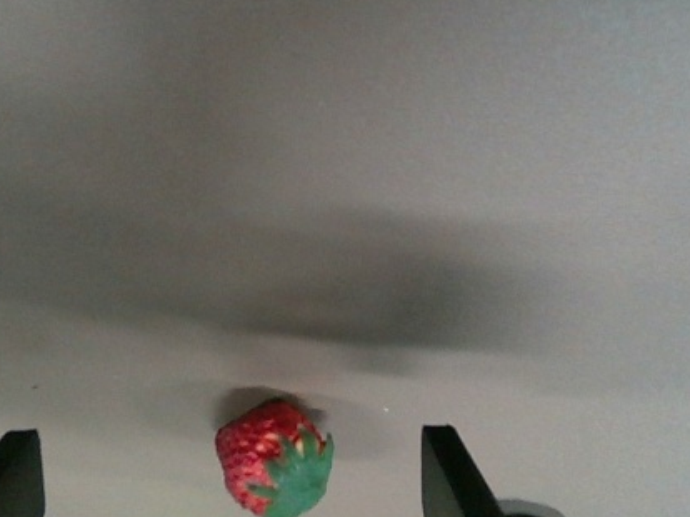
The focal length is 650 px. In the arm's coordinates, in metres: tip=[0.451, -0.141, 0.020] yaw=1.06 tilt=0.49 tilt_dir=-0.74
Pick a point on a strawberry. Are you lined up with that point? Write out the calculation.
Strawberry: at (274, 452)
Spot straight below the gripper: (248, 358)
Error right in the image ~ 0.009 m
Error up in the image ~ -0.017 m
Image right, in the arm's axes = (cos(yaw), sin(yaw)) = (cos(1.06), sin(1.06)) = (0.489, 0.872)
Image up, in the arm's axes = (-sin(yaw), cos(yaw)) = (-0.872, 0.489)
Move = error right * image right + error up * image up = 0.009 * (0.489, 0.872) + (-0.017) * (-0.872, 0.489) = (0.019, 0.000) m
Target = tip + move = (0.451, -0.141) + (0.019, 0.000) = (0.470, -0.141) m
Length of the move = sqrt(0.019**2 + 0.000**2) = 0.019 m
Lined up (within 0.02 m)? 0.019 < 0.02, so yes
